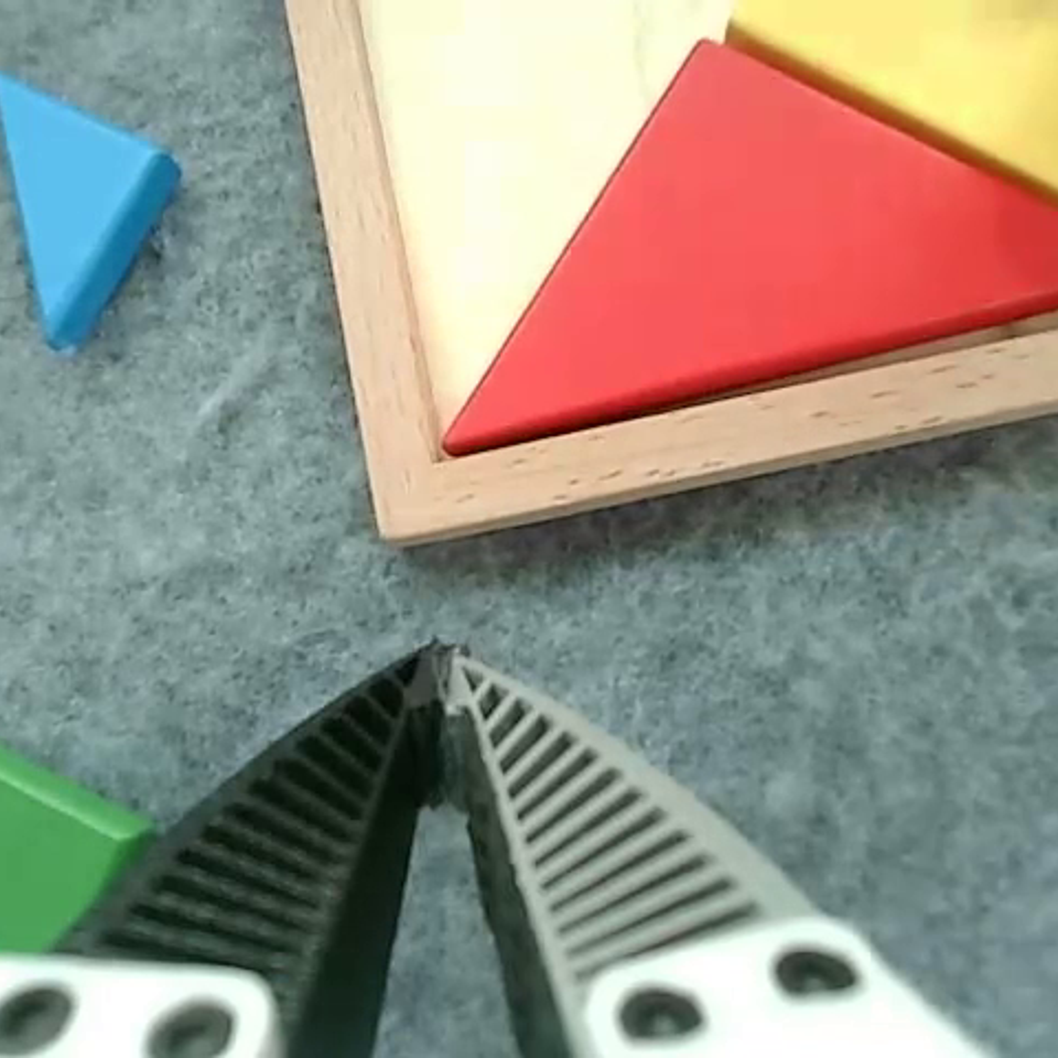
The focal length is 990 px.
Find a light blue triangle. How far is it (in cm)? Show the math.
Location: (76, 201)
Edge pixels: (21, 213), (176, 182)
Apparent size = √((176 - 21)² + (213 - 182)²) = 158 px
Physical size ≈ 2.3 cm
Distance from the camera = focal length × physical size / apparent size = 990 × 2.3 / 158 = 14.4 cm
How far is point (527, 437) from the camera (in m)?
0.135
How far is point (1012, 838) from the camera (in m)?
0.125
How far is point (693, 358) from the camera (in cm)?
13.2
